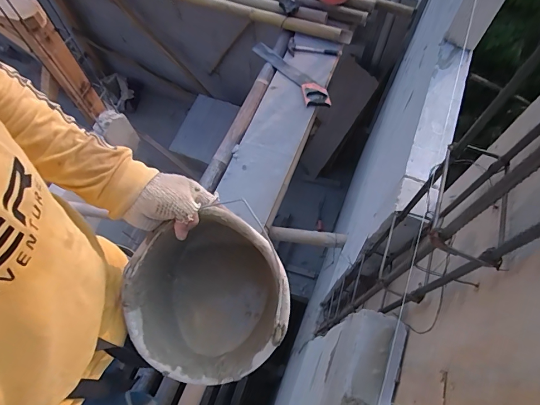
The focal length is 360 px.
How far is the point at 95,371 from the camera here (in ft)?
1.661

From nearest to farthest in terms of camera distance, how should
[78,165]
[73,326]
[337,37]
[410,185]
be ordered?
[73,326] < [78,165] < [410,185] < [337,37]

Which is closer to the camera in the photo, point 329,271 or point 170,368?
point 170,368

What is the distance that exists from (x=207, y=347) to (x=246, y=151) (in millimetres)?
1053

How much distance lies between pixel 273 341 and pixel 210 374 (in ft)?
0.373

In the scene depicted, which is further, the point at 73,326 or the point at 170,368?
the point at 170,368

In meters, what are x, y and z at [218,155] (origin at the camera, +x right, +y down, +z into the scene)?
(-0.215, -0.198, 1.548)

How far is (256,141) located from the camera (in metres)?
1.552

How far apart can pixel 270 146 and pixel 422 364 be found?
118.2 cm

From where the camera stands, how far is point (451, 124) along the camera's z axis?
72.2 cm

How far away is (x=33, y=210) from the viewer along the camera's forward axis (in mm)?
306

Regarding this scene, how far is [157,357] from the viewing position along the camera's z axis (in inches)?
21.01

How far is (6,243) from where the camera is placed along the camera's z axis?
274 mm

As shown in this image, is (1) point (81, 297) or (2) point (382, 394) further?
(2) point (382, 394)

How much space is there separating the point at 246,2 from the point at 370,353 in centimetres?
179.4

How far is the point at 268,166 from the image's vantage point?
59.68 inches

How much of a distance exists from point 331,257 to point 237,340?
112.4cm

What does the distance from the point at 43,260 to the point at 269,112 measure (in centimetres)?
139.7

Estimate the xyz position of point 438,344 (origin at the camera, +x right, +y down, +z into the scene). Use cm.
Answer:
(21.4, 18.0, 44.6)

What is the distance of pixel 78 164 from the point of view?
0.435m

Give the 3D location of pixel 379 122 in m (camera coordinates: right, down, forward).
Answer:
(0.596, -0.436, 1.942)

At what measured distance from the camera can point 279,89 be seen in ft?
5.448

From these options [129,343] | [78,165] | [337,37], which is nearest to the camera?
[78,165]
